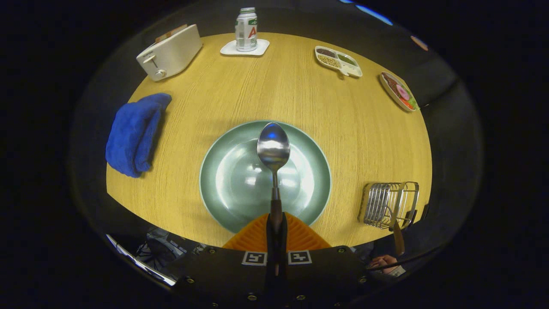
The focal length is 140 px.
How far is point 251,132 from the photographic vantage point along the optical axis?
0.701ft

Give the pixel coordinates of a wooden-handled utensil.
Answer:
[398, 235]

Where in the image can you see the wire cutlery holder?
[388, 204]

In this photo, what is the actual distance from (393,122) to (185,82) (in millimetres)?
586

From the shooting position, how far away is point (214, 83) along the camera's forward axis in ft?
0.787

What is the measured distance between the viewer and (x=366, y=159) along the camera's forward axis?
0.848ft

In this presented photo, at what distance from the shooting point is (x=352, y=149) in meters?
0.258

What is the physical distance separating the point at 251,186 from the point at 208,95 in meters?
0.227

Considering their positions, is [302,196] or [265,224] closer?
[265,224]

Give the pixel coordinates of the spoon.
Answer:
[273, 148]

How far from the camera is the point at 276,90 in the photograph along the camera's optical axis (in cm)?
25.8

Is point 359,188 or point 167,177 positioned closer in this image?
point 167,177

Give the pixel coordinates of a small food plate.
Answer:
(399, 91)

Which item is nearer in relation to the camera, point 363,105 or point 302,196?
point 302,196

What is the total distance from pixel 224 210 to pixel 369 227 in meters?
0.319

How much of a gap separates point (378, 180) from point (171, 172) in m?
0.435

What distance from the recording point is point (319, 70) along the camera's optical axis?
0.293 m

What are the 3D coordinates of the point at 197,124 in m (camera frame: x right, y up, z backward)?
(-0.152, 0.070, -0.220)

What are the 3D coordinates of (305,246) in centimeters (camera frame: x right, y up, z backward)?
(2.0, -7.5, -7.9)

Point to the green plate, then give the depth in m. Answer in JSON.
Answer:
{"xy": [223, 188], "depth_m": 0.199}

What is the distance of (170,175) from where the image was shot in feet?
0.639

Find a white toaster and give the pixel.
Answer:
(169, 51)

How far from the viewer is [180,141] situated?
0.687 feet
